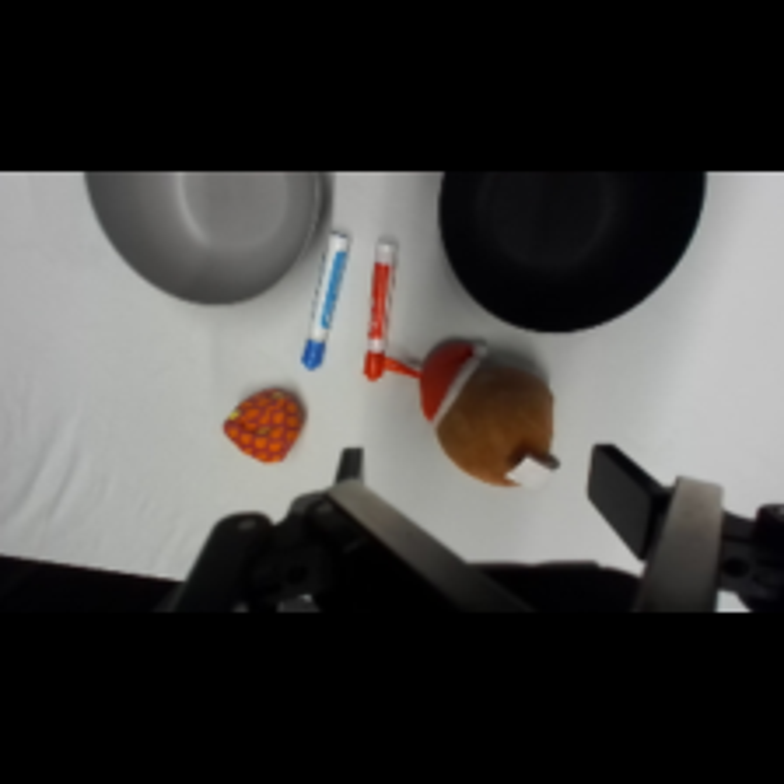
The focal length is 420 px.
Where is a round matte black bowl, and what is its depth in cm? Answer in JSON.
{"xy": [572, 246], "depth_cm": 35.4}
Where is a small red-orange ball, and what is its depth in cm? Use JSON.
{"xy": [264, 421], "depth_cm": 39.1}
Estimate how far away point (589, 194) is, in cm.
34.0
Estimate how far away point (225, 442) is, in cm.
45.4
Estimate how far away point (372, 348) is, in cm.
38.8
